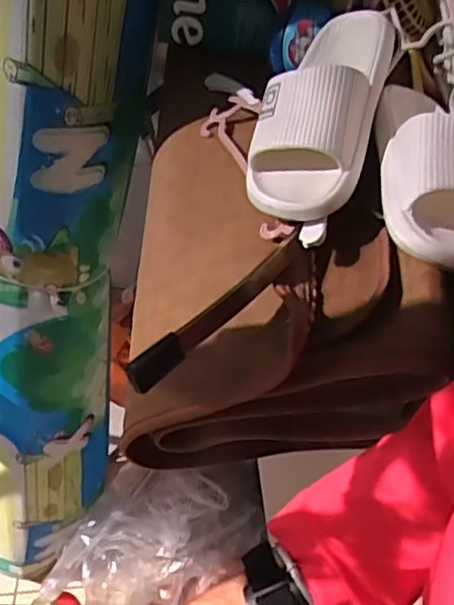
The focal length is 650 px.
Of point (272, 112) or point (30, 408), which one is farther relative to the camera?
point (30, 408)

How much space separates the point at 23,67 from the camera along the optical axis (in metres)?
0.71

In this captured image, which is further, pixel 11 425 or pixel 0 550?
pixel 0 550

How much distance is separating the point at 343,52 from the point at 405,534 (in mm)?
477

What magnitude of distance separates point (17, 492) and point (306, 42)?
0.85 metres

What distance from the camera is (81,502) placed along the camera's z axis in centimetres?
120.5

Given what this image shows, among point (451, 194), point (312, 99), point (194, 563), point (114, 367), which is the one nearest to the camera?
point (451, 194)

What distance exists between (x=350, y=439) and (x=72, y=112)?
48.1cm

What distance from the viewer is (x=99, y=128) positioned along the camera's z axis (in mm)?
783

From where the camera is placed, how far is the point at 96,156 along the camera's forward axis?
0.80 meters

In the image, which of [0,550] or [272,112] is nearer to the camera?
[272,112]

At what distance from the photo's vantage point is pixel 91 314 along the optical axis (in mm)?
964

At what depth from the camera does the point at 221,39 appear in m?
0.79

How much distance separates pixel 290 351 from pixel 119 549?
2.774 ft

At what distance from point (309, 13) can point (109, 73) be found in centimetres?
24.0

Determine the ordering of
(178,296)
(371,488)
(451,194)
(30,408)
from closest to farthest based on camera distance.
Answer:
(371,488) < (451,194) < (178,296) < (30,408)

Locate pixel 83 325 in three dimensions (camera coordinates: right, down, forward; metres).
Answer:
(-0.208, 0.034, 0.960)

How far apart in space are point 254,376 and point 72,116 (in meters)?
0.42

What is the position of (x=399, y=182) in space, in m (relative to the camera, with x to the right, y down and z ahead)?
(0.145, -0.101, 0.543)

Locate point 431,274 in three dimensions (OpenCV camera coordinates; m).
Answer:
(0.163, -0.023, 0.510)

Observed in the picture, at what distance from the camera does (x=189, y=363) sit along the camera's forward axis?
0.55 m

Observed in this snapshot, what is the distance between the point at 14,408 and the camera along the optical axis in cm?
99.8

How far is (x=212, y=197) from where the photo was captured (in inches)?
26.00
